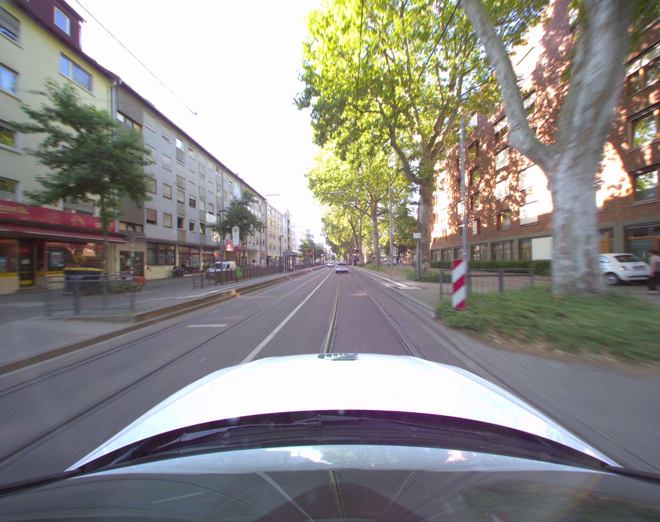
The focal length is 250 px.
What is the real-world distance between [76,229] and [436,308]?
19779mm

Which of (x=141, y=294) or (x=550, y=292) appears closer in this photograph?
(x=550, y=292)

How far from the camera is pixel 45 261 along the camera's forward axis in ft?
45.9

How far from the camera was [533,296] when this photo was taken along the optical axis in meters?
5.65

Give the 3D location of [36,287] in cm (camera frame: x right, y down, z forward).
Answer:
(-1644, 151, 1361)

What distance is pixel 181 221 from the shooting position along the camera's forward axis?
26216 mm

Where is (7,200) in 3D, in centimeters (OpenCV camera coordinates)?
(-1659, -296, 1252)

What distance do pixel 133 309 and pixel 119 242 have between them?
14.5 metres

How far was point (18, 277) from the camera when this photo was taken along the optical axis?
41.6 feet

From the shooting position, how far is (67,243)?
1504 cm

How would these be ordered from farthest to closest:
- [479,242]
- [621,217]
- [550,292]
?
[479,242]
[621,217]
[550,292]

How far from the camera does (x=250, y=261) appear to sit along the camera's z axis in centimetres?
4991

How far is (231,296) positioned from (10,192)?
14.2m

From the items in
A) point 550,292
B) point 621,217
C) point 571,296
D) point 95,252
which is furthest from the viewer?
point 95,252

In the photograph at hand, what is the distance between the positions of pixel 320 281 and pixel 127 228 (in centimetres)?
1580

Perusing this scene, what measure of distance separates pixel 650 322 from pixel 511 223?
23605 mm

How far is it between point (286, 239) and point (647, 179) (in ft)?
227

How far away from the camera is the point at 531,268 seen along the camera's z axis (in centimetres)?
589

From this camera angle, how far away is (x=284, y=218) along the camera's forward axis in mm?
72505

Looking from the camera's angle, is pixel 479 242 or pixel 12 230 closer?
pixel 12 230

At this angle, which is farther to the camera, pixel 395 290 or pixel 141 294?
pixel 141 294

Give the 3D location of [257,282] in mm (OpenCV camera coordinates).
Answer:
(-4819, 1399, 15441)

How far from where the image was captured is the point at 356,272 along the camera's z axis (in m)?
30.9
